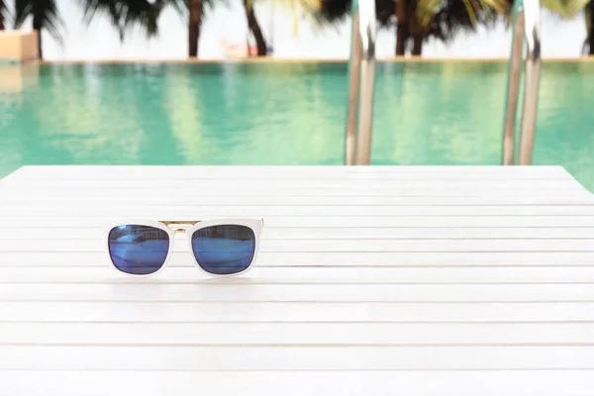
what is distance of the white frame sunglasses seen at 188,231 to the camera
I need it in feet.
3.9 ft
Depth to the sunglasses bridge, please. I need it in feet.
4.4 ft
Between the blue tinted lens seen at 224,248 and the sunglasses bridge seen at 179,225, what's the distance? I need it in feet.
0.5 ft
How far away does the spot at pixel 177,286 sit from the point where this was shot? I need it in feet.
3.9 ft
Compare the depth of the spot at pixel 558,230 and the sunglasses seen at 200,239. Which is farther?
the spot at pixel 558,230
